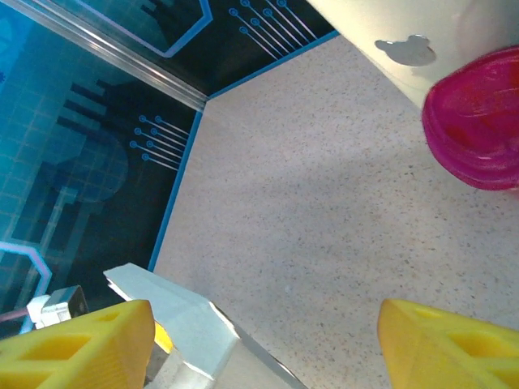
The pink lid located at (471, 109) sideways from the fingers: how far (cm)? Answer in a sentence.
Measured sideways from the fingers, the position of the pink lid located at (471, 109) is 14.2 cm right.
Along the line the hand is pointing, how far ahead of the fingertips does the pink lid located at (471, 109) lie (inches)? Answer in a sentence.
The along-axis distance from the fingertips to the pink lid located at (471, 109) works out to 6.0 in.
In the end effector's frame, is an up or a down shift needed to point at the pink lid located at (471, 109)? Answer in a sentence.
In the gripper's frame, the vertical direction toward the pink lid located at (471, 109) is up.
